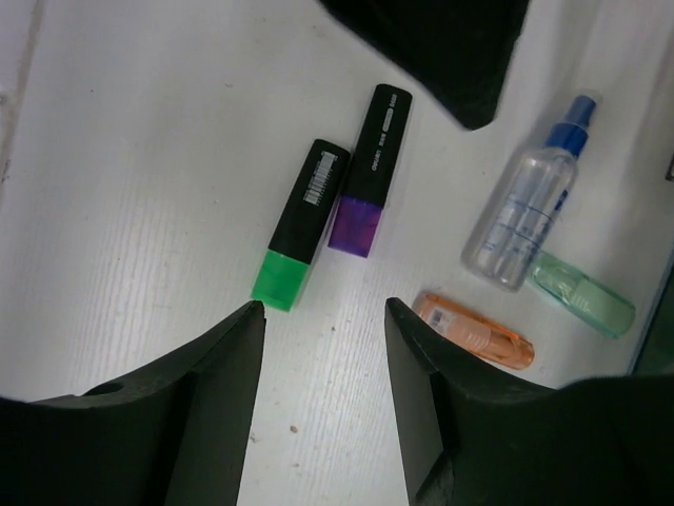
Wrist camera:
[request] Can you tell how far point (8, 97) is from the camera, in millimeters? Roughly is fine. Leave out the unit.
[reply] 240
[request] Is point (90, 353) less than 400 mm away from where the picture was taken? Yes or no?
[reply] yes
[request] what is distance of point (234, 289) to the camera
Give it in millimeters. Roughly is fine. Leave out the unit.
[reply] 260
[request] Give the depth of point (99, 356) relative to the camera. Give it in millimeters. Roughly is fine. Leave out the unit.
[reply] 255
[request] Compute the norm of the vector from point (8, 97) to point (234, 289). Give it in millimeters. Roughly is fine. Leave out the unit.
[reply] 171
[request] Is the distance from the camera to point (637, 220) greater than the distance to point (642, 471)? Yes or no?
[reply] yes
